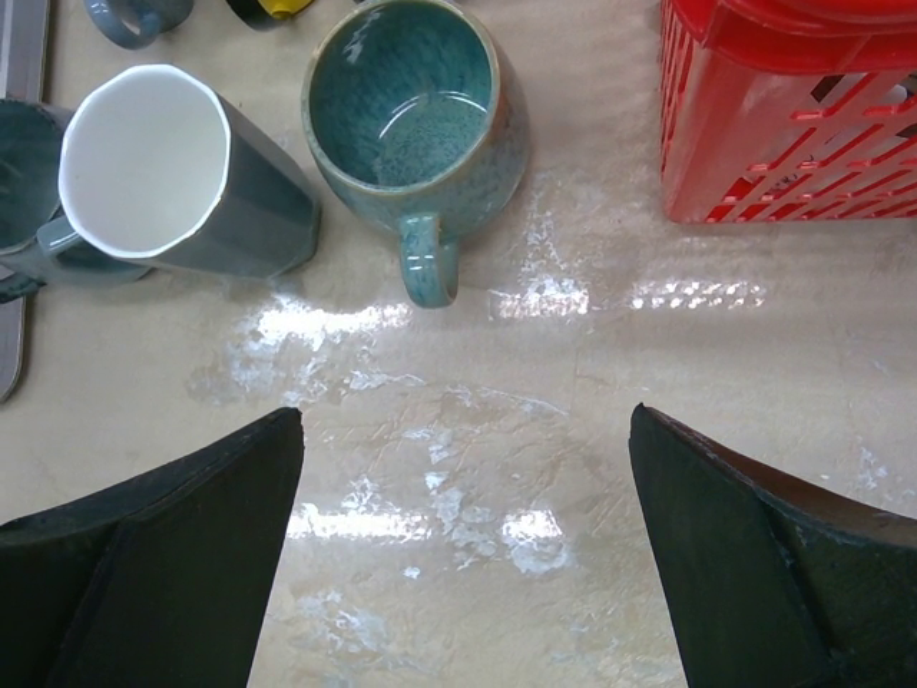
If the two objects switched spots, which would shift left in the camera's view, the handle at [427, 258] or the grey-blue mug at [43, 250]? The handle
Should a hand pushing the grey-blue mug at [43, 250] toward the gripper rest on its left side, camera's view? Yes
